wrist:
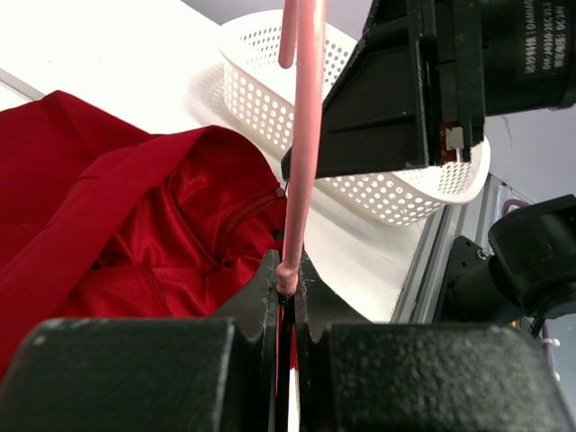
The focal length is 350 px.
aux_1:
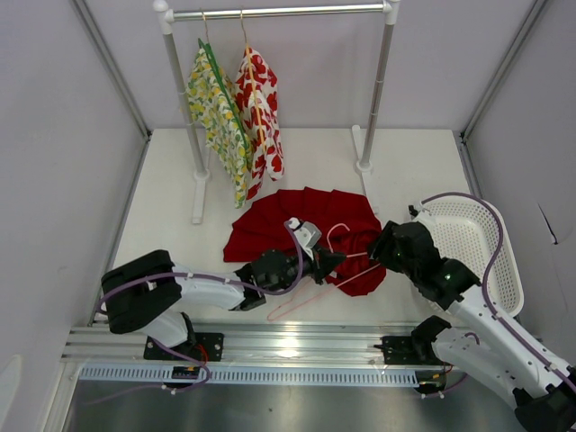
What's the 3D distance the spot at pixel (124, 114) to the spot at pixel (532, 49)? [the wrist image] I'd say 37.8 cm.
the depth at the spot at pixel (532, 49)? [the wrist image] 14.4 cm or so.
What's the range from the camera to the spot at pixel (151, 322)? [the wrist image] Estimated at 3.5 cm.
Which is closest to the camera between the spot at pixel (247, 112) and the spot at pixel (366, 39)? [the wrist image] I'd say the spot at pixel (366, 39).
